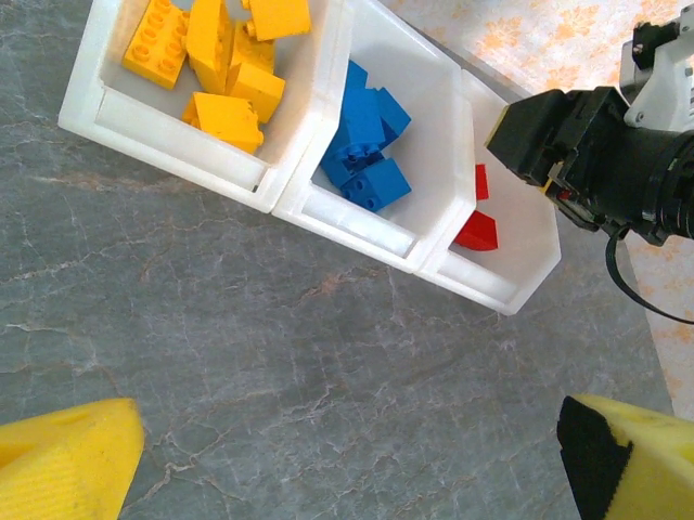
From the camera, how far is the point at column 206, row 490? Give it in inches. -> 8.8 in
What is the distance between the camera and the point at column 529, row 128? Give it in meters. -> 0.283 m
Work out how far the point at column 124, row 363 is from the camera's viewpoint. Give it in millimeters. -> 220 mm
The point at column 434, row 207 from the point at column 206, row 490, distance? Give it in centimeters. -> 23.3 cm
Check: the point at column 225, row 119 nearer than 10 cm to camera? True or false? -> false
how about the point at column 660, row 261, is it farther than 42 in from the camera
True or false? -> false
